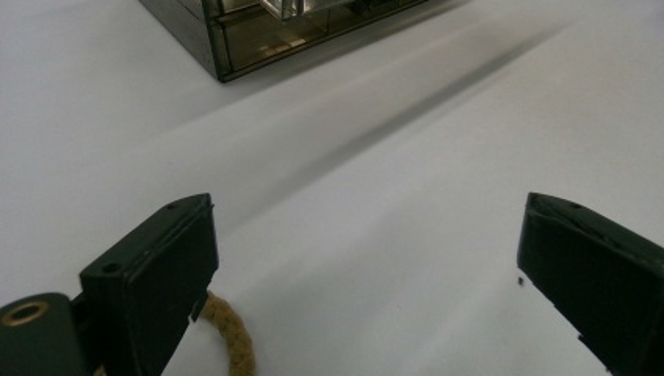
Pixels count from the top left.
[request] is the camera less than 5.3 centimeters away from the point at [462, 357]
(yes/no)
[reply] no
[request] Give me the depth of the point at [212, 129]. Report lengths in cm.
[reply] 17.7 centimeters
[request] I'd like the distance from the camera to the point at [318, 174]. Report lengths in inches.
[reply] 6.6 inches
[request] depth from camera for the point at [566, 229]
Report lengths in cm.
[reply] 7.5 centimeters
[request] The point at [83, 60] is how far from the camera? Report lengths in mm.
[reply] 198 millimeters
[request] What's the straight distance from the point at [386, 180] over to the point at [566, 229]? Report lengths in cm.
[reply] 9.8 centimeters
